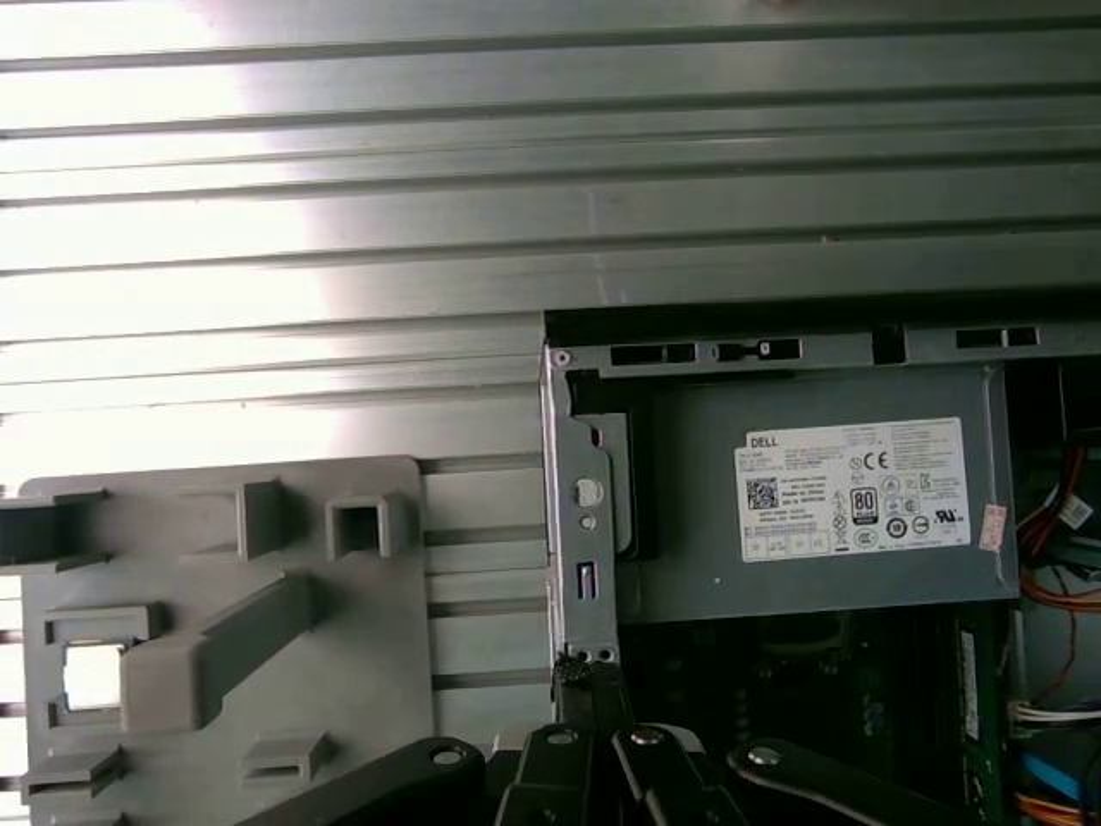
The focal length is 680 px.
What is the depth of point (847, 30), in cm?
39.3
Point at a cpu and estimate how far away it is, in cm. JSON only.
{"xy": [86, 677], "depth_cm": 35.2}
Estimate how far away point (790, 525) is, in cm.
22.4
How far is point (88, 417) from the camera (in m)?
0.38
